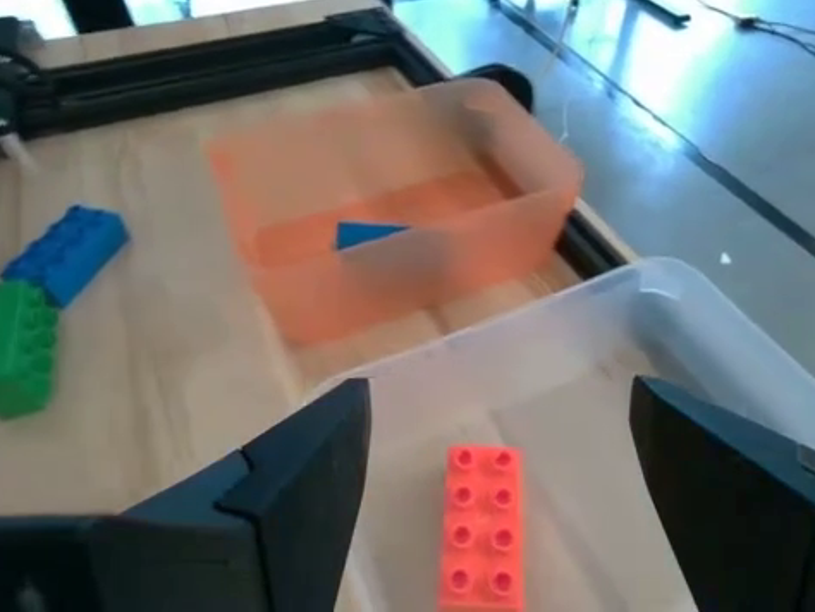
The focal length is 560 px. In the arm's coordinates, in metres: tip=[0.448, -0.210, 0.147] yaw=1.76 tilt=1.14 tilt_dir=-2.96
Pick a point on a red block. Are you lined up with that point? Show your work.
Red block: at (484, 514)
Going straight down, the gripper lands at: (477, 603)
Error right in the picture: about 0.003 m
Error up in the picture: about 0.033 m
Picture right, in the arm's axes = (cos(yaw), sin(yaw)) = (cos(1.76), sin(1.76)) = (-0.188, 0.982)
Picture up, in the arm's axes = (-sin(yaw), cos(yaw)) = (-0.982, -0.188)
Move = error right * picture right + error up * picture up = 0.003 * (-0.188, 0.982) + 0.033 * (-0.982, -0.188) = (-0.033, -0.003) m
New position = tip + move = (0.448, -0.210) + (-0.033, -0.003) = (0.415, -0.213) m
Distance to move = sqrt((-0.033)^2 + (-0.003)^2) = 0.033 m
Lined up (within 0.02 m)? 0.033 >= 0.02, so no
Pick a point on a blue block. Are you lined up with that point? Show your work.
Blue block: at (59, 262)
Going straight down, the gripper lands at: (477, 603)
Error right in the picture: about -0.233 m
Error up in the picture: about 0.173 m
Picture right, in the arm's axes = (cos(yaw), sin(yaw)) = (cos(1.76), sin(1.76)) = (-0.188, 0.982)
Picture up, in the arm's axes = (-sin(yaw), cos(yaw)) = (-0.982, -0.188)
Move = error right * picture right + error up * picture up = -0.233 * (-0.188, 0.982) + 0.173 * (-0.982, -0.188) = (-0.126, -0.261) m
New position = tip + move = (0.448, -0.210) + (-0.126, -0.261) = (0.322, -0.471) m
Distance to move = sqrt((-0.126)^2 + (-0.261)^2) = 0.290 m
Lined up (within 0.02 m)? 0.290 >= 0.02, so no
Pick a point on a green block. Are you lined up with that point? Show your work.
Green block: at (9, 365)
Going straight down, the gripper lands at: (477, 603)
Error right in the picture: about -0.212 m
Error up in the picture: about 0.094 m
Picture right, in the arm's axes = (cos(yaw), sin(yaw)) = (cos(1.76), sin(1.76)) = (-0.188, 0.982)
Picture up, in the arm's axes = (-sin(yaw), cos(yaw)) = (-0.982, -0.188)
Move = error right * picture right + error up * picture up = -0.212 * (-0.188, 0.982) + 0.094 * (-0.982, -0.188) = (-0.052, -0.226) m
New position = tip + move = (0.448, -0.210) + (-0.052, -0.226) = (0.396, -0.436) m
Distance to move = sqrt((-0.052)^2 + (-0.226)^2) = 0.232 m
Lined up (within 0.02 m)? 0.232 >= 0.02, so no
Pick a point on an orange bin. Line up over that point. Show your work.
Orange bin: at (434, 159)
Going straight down, the gripper lands at: (477, 603)
Error right in the picture: about -0.023 m
Error up in the picture: about 0.289 m
Picture right, in the arm's axes = (cos(yaw), sin(yaw)) = (cos(1.76), sin(1.76)) = (-0.188, 0.982)
Picture up, in the arm's axes = (-sin(yaw), cos(yaw)) = (-0.982, -0.188)
Move = error right * picture right + error up * picture up = -0.023 * (-0.188, 0.982) + 0.289 * (-0.982, -0.188) = (-0.279, -0.077) m
New position = tip + move = (0.448, -0.210) + (-0.279, -0.077) = (0.169, -0.287) m
Distance to move = sqrt((-0.279)^2 + (-0.077)^2) = 0.289 m
Lined up before the move (within 0.02 m)? 0.289 >= 0.02, so no
